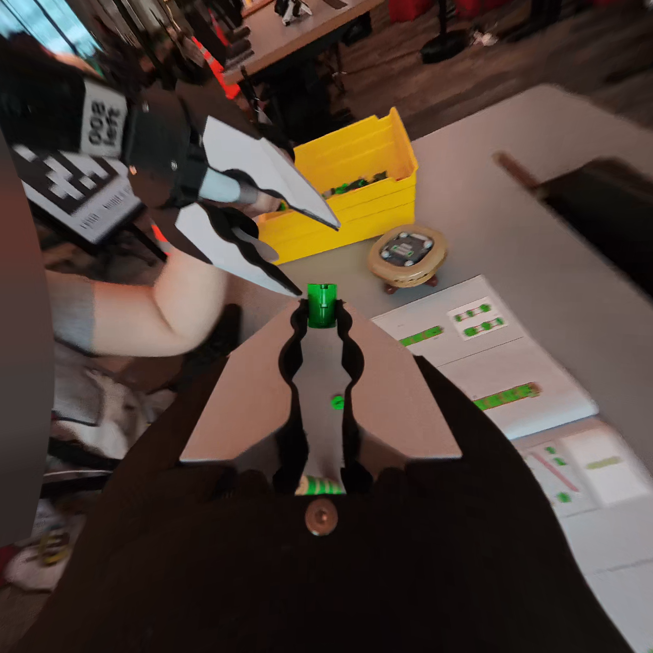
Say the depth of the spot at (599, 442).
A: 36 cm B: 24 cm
B: 24 cm
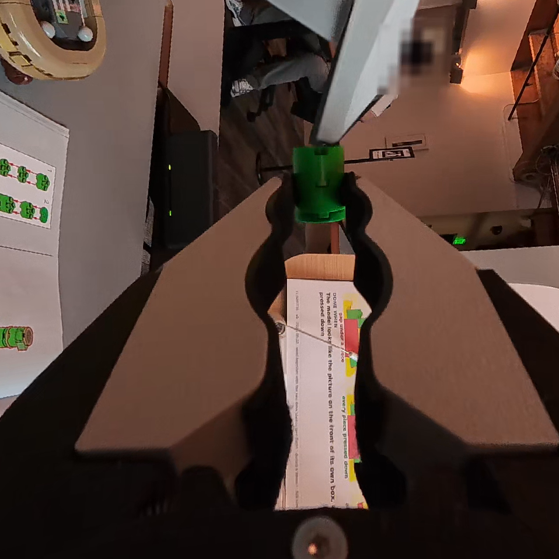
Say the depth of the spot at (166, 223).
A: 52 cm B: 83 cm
A: 52 cm
